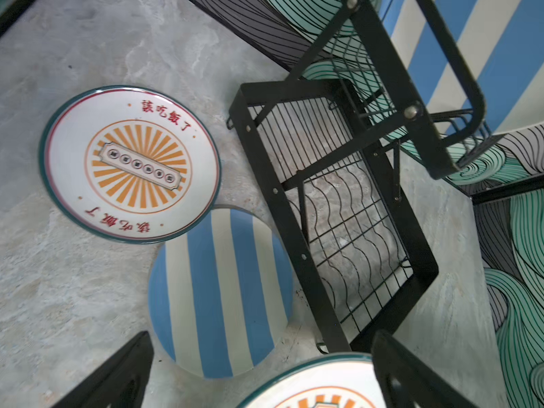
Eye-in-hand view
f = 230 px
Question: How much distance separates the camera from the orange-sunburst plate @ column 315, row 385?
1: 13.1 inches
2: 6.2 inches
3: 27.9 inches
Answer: 2

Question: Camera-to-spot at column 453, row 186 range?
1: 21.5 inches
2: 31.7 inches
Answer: 2

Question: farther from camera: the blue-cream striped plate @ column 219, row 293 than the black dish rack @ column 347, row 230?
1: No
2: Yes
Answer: 1

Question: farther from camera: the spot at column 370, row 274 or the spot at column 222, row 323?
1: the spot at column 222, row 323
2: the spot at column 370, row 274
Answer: 2

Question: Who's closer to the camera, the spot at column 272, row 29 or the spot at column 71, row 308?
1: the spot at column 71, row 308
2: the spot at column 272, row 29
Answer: 1

